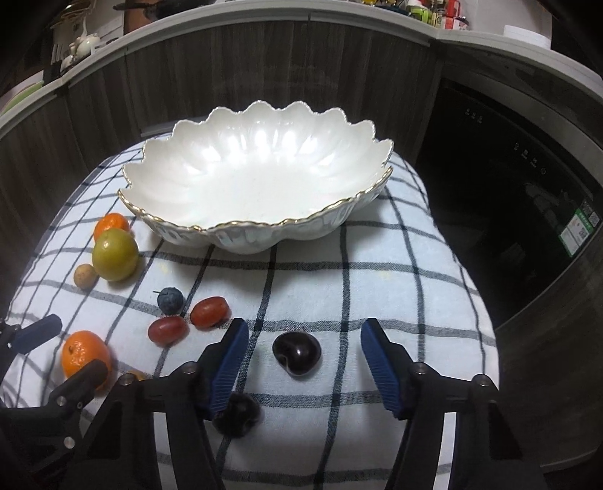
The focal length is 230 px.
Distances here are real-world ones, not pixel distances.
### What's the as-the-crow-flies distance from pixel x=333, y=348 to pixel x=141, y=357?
0.140 metres

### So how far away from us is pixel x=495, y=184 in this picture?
0.349 metres

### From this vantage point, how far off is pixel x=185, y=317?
0.155 metres

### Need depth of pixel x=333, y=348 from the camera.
0.145 metres

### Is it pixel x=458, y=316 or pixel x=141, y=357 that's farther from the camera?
pixel x=458, y=316

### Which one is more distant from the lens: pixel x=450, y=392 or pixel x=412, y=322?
pixel x=412, y=322

